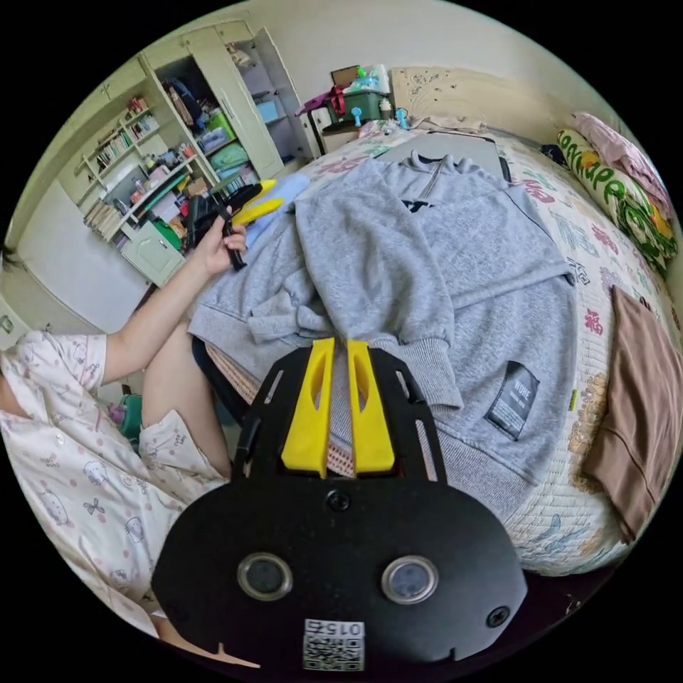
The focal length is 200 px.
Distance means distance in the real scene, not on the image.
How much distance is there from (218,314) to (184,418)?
0.229m

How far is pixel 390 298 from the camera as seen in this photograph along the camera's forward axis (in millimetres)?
255

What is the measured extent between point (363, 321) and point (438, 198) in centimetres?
35.7

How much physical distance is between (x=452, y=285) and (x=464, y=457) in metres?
0.208

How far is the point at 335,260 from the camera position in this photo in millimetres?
305

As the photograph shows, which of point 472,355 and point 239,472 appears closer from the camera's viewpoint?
point 239,472

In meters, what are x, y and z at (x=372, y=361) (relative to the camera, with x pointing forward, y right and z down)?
(0.102, 0.015, 0.007)

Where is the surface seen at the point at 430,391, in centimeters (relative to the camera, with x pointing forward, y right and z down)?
(18.8, 8.7, 4.3)

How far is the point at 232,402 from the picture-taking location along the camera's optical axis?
30.1cm

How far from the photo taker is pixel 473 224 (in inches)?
10.97

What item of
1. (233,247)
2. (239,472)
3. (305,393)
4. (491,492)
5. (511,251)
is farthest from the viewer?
(233,247)

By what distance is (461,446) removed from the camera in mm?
164

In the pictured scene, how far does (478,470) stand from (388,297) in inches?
8.99

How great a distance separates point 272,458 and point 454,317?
237mm

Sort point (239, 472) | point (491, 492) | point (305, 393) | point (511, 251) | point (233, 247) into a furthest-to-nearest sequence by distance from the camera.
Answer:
point (233, 247) > point (511, 251) > point (491, 492) > point (305, 393) > point (239, 472)

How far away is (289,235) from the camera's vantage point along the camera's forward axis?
0.405 metres

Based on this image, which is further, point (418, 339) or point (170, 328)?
point (170, 328)

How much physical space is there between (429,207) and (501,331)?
0.287 meters

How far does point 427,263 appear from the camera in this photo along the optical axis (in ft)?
0.846

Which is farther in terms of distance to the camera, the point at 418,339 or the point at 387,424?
the point at 418,339

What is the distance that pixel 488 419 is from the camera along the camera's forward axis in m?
0.170

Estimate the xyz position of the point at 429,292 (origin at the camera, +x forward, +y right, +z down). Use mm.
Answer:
(236, 109, -72)

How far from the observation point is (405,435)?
0.067 m
